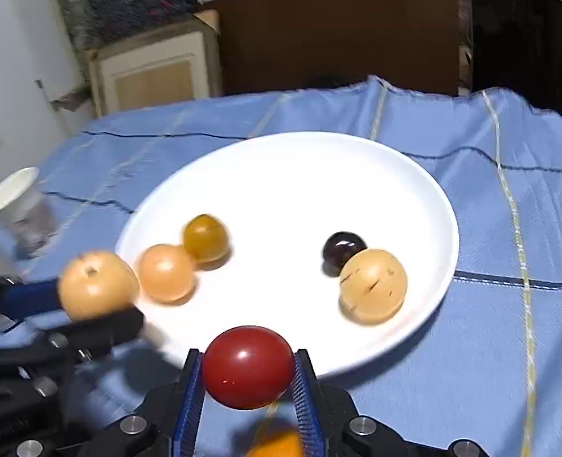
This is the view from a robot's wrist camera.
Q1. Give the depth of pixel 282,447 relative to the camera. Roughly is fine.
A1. 0.13 meters.

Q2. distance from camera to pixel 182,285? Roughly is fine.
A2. 0.24 meters.

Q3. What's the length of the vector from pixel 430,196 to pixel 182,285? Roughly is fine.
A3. 0.20 meters.

